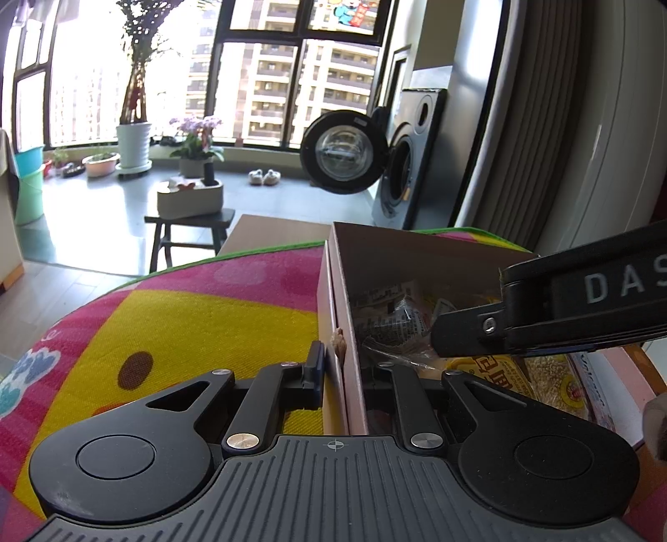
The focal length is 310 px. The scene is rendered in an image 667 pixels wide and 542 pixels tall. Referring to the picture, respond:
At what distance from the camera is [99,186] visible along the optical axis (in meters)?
1.777

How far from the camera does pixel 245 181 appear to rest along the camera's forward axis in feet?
7.268

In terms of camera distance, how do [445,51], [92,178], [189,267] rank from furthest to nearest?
[92,178]
[445,51]
[189,267]

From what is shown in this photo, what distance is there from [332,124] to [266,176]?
0.772 m

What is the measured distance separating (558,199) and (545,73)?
1.332ft

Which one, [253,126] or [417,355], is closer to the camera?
[417,355]

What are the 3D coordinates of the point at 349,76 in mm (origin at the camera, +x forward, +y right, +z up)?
(2196, 117, 1637)

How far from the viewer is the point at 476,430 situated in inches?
2.35

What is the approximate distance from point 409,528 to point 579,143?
1.074 meters

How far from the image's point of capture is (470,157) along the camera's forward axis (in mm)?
867

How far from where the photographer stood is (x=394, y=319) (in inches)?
7.52

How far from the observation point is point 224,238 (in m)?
1.140

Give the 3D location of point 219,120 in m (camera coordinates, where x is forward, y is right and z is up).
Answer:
(2.051, -0.889, 1.181)

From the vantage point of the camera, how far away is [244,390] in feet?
0.280

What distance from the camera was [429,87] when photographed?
1.254 meters

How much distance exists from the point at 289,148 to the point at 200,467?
270.7 centimetres

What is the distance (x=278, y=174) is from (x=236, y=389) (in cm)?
234.0

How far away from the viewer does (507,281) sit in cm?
6.8

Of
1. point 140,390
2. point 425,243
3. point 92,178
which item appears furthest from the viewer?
point 92,178

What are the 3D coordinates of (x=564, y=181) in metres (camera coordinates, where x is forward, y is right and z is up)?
(0.755, 0.721, 0.297)

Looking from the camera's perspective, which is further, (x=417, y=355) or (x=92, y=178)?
(x=92, y=178)

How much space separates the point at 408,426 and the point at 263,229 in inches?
13.08

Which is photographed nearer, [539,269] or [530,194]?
[539,269]
